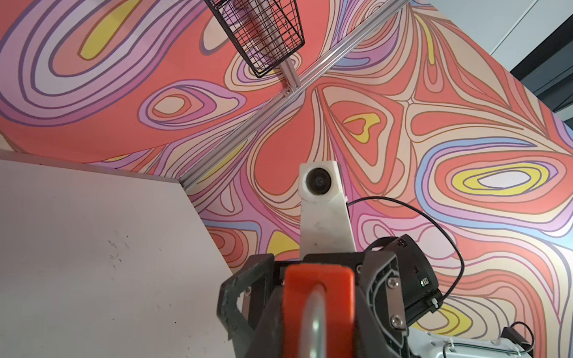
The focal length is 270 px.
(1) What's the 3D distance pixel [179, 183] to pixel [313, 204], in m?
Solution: It's about 0.683 meters.
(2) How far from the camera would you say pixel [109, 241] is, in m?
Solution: Somewhere near 0.499 meters.
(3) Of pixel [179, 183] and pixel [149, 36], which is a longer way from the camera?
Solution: It would be pixel [179, 183].
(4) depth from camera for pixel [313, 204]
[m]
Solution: Estimated at 0.226 meters.
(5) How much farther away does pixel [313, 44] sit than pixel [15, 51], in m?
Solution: Looks like 0.356 meters.
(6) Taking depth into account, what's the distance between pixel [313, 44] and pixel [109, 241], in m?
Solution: Roughly 0.638 meters.
